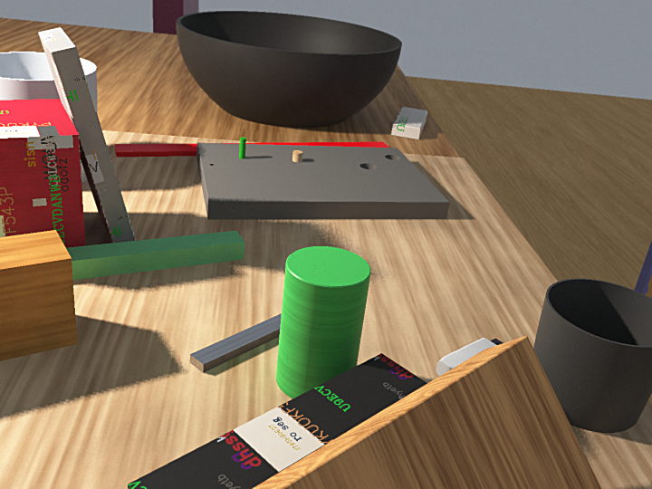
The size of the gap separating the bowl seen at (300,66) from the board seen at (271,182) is 74 mm.
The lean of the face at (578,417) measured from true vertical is 4 deg.
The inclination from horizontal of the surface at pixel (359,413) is 0 deg.
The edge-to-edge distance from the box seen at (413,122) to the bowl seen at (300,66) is 34 mm.
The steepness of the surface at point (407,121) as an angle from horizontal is 1 deg.
